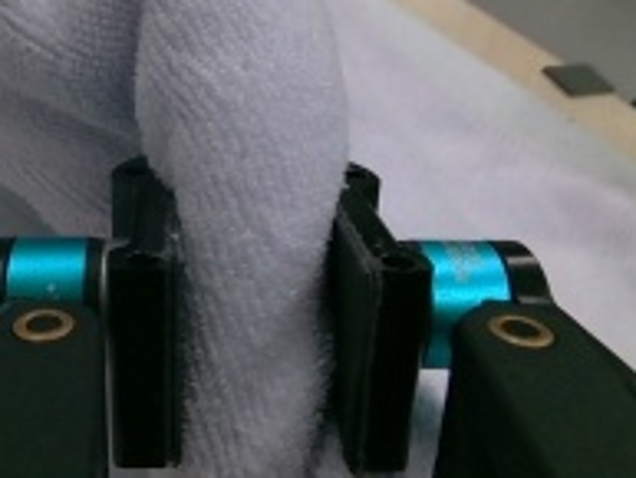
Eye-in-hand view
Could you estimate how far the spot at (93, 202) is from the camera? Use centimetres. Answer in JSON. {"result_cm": 10.5}
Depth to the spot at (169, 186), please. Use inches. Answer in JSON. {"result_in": 3.4}
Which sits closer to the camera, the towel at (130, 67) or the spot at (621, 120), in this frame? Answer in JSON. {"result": "towel at (130, 67)"}
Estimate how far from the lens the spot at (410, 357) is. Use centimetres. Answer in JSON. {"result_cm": 8.2}
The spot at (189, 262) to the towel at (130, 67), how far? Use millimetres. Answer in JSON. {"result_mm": 26}
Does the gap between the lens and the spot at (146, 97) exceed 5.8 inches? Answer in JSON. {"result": false}
